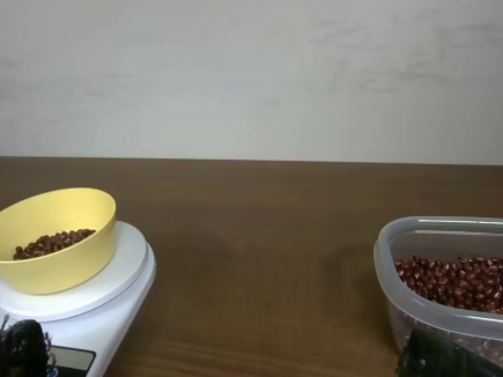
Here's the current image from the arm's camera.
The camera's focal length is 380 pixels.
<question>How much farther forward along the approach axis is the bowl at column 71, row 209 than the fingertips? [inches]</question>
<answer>11</answer>
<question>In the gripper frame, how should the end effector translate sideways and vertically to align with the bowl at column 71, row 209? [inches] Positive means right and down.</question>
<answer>[-6, 4]</answer>
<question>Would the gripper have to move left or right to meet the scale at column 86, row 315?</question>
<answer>left</answer>
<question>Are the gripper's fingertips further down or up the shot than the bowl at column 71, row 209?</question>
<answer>down</answer>
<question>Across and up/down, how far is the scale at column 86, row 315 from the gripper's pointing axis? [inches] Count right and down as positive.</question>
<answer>[-5, 6]</answer>
